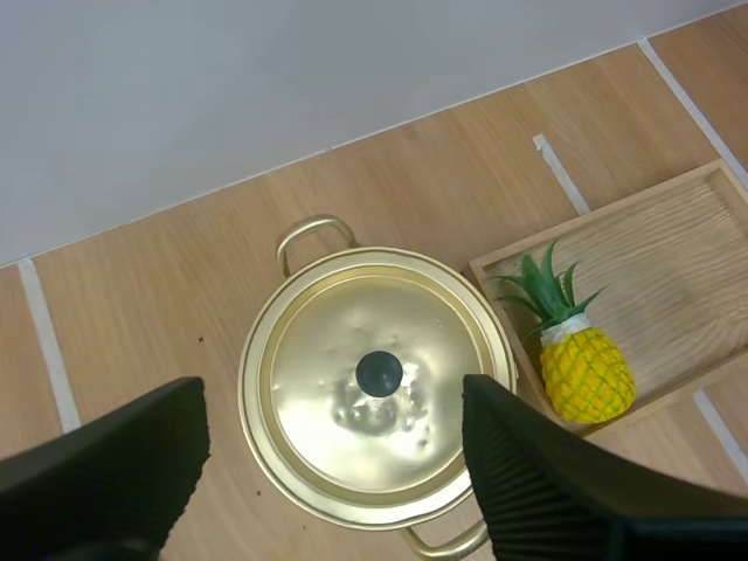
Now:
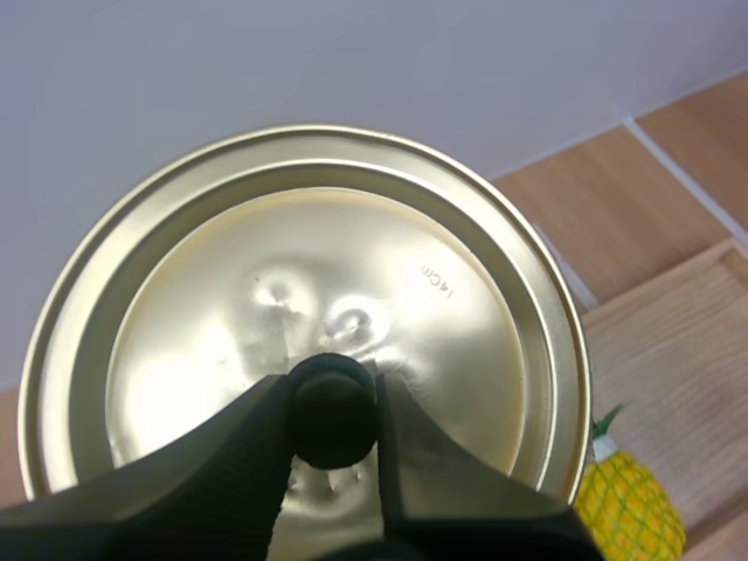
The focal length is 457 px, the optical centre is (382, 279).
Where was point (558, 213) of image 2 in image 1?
[563, 125]
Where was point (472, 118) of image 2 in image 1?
[494, 20]
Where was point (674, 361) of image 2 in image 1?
[650, 264]
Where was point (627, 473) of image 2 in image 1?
[596, 342]
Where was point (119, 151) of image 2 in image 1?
[179, 18]
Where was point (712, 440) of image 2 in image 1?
[671, 330]
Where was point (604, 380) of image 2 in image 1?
[587, 276]
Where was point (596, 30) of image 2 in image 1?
out of view
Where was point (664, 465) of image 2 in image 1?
[628, 348]
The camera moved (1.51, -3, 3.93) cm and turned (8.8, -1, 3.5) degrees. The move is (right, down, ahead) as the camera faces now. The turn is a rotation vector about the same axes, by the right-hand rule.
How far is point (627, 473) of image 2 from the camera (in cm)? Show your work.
Match in image 1: (596, 342)
Lens distortion: small
With the camera's turn undone = (596, 342) rotated by (-8.8, 1, -3.5) degrees = (619, 402)
Shift in y = 402 - 473 = -71 px
Pixels from centre = 402 - 279 = 123 px
Depth = (focal length * move down - pixels from centre * move ahead) / shift = (457 * (-3) - 123 * 3.93) / (-71) = (-1371 - 483.39) / (-71) = -1854.39 / (-71) = 26.1 cm
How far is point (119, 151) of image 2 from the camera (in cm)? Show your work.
Match in image 1: (179, 18)
Lens distortion: small
With the camera's turn undone = (179, 18) rotated by (-8.8, 1, -3.5) degrees = (190, 117)
Shift in x = 190 - 119 = 71 px
Pixels from centre = 190 - 382 = -192 px
Depth = (focal length * move right - pixels from centre * move ahead) / shift = (457 * 1.51 - (-192) * 3.93) / 71 = (690.07 - (-754.56)) / 71 = 1444.63 / 71 = 20.3 cm
